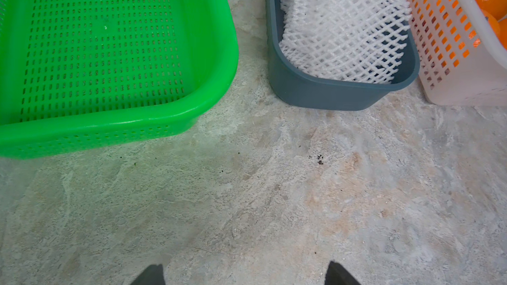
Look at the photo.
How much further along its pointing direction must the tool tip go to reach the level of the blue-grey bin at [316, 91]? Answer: 17.3 cm.
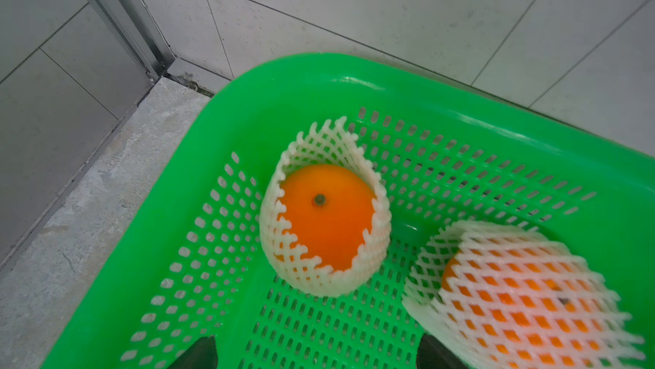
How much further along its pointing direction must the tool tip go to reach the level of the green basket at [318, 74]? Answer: 8.0 cm.
